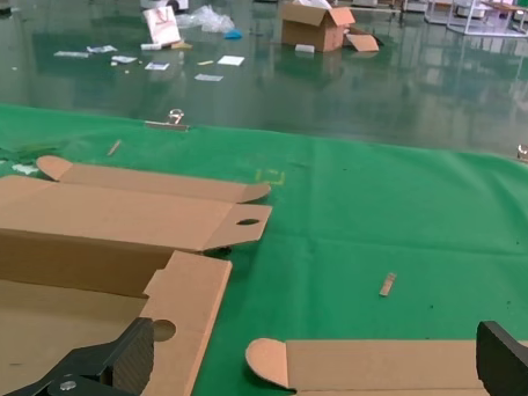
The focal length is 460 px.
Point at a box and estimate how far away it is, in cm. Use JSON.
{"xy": [317, 27], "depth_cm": 399.5}
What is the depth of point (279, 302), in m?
0.416
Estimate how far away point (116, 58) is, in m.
3.502
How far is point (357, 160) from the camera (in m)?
0.697
